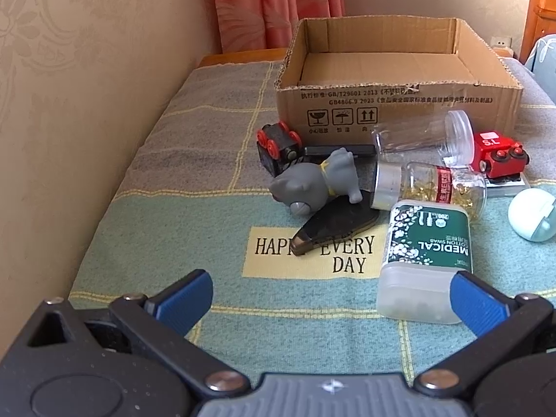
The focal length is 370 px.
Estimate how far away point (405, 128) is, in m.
0.353
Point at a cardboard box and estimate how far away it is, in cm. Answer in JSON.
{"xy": [351, 73], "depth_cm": 48.2}
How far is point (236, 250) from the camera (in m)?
0.297
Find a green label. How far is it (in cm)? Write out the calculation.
Position in the image: (424, 234)
Edges: (388, 231), (470, 240)
Size in the image = sqrt((470 - 388)^2 + (240 - 231)^2) = 82 px
True size: about 5.9 cm
Depth = focal length * true size / size in the image = 370 * 5.9 / 82 = 26.6 cm
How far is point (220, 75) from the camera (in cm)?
52.6
